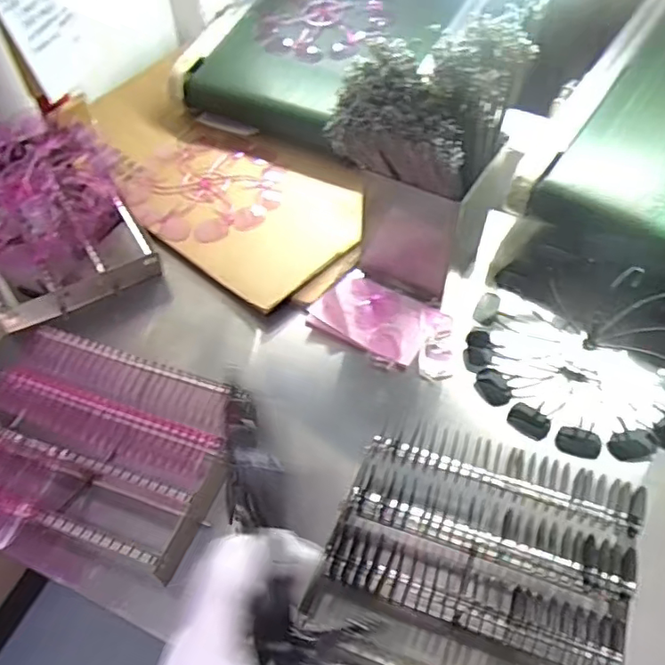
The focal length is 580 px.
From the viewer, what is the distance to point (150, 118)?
1129 millimetres

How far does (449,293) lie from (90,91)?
2.359 feet

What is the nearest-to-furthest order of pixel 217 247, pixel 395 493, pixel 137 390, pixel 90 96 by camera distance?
pixel 395 493, pixel 137 390, pixel 217 247, pixel 90 96

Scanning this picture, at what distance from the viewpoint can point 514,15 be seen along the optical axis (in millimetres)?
709

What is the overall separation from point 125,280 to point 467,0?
0.963m

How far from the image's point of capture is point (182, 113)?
45.92 inches

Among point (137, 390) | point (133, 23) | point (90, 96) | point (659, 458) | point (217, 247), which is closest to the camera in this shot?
point (659, 458)

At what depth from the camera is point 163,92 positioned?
1174 mm

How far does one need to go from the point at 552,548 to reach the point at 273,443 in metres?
0.460

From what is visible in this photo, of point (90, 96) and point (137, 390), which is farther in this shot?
point (90, 96)

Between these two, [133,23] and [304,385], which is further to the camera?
[133,23]

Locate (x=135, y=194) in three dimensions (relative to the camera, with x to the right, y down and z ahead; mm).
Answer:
(-378, -262, 1132)

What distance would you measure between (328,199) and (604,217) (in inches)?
18.15

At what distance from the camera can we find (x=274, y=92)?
1.199 m

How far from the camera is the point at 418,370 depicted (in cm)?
83.5

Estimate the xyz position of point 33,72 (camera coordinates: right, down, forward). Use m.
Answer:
(-0.449, -0.387, 0.897)

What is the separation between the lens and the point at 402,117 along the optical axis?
665mm

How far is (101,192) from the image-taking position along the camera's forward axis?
3.310 feet

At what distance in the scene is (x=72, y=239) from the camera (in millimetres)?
959

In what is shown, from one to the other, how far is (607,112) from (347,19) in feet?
1.821

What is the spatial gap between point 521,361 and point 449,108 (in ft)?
1.211

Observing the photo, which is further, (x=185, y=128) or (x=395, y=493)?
(x=185, y=128)

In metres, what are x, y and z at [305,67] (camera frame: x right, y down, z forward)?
(-0.054, -0.532, 1.209)
